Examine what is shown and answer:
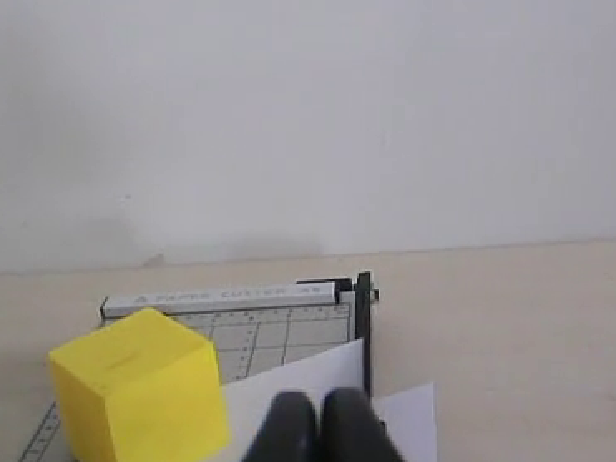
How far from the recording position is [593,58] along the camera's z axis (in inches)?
24.14

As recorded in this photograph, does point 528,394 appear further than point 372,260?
No

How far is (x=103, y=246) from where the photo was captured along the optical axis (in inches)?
28.74

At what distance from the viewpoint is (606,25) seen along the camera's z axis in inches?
23.70

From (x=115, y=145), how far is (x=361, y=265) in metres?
0.23

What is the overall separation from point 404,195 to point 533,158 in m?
0.11

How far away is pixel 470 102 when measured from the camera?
0.64 m

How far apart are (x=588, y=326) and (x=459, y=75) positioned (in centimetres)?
21.2

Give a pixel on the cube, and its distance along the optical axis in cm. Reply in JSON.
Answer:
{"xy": [138, 401], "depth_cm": 37.9}

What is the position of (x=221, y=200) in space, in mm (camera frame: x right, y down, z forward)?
(-74, -26, 699)

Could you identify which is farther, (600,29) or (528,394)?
(600,29)

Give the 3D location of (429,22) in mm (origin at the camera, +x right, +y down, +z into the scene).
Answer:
(91, -157, 614)

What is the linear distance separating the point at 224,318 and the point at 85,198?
228mm

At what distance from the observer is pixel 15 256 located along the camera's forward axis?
2.437 ft

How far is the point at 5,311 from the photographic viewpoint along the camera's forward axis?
682 mm

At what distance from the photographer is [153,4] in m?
0.63

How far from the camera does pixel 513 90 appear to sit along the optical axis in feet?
2.07

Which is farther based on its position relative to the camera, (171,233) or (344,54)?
(171,233)
